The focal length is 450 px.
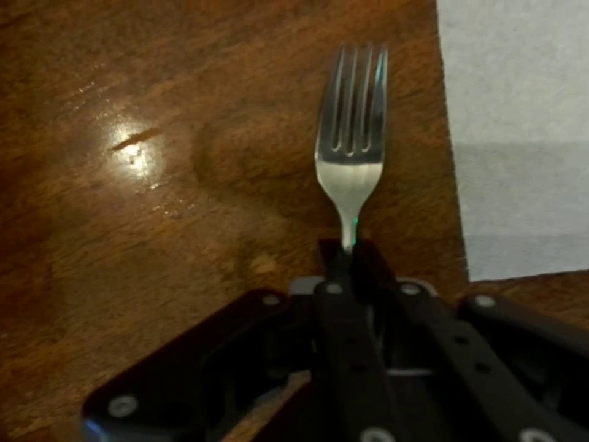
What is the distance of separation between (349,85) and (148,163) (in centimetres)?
8.1

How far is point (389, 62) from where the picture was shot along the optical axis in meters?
0.172

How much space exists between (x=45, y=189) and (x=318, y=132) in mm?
109

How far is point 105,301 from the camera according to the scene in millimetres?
176

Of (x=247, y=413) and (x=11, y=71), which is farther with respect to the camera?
(x=11, y=71)

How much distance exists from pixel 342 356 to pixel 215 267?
95mm

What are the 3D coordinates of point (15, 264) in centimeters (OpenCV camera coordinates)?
(-11.3, 1.7, 17.4)

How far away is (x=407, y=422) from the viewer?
8.4 cm

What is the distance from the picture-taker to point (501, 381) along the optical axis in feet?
0.285

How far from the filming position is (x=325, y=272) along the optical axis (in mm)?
148

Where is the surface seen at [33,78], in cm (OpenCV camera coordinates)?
(-10.1, -5.5, 16.7)

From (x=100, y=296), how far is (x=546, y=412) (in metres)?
0.155

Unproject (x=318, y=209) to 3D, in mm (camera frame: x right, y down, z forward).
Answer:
(9, -4, 177)

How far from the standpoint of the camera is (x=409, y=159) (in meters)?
0.176

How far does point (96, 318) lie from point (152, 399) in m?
0.108

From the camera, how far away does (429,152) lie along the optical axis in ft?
0.576

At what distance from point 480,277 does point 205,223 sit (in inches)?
4.28

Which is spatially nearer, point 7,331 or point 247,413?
point 247,413

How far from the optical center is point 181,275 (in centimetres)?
17.7

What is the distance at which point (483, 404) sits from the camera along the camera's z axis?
79 mm
